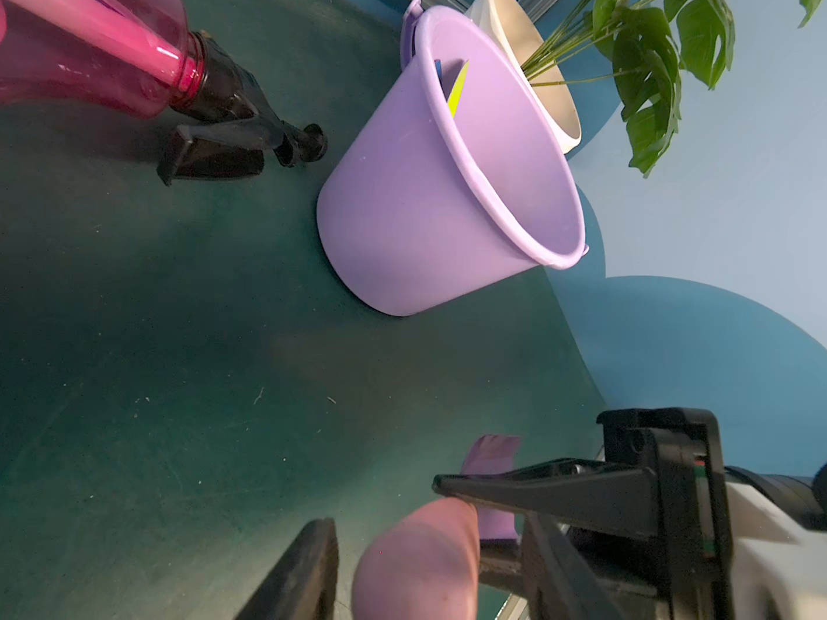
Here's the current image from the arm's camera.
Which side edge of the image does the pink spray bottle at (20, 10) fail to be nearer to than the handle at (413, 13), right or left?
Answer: right
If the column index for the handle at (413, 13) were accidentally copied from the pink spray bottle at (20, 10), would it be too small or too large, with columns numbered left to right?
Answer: too small
